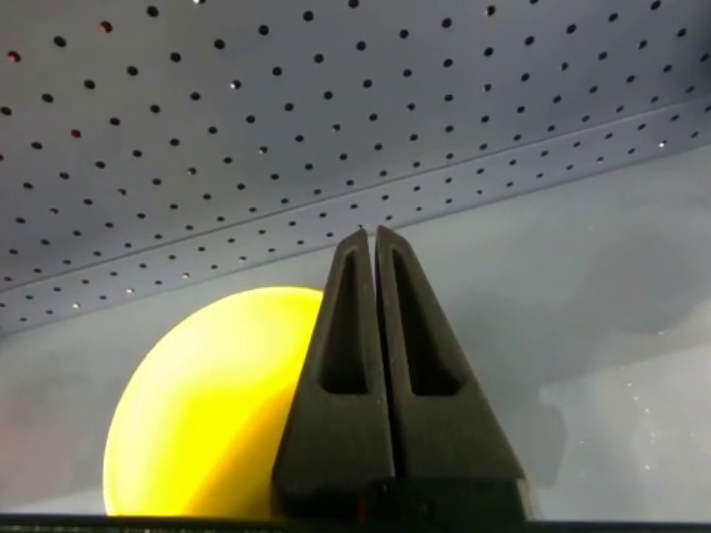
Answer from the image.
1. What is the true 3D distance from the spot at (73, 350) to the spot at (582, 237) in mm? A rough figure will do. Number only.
425
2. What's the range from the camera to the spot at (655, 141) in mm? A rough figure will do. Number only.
406
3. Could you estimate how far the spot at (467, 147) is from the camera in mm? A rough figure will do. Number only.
371
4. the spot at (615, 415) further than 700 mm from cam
no
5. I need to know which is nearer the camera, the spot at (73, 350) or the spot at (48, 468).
spot at (48, 468)
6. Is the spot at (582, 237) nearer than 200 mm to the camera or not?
no
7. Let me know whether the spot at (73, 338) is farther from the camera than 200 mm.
yes
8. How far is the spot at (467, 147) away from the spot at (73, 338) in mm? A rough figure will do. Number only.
362
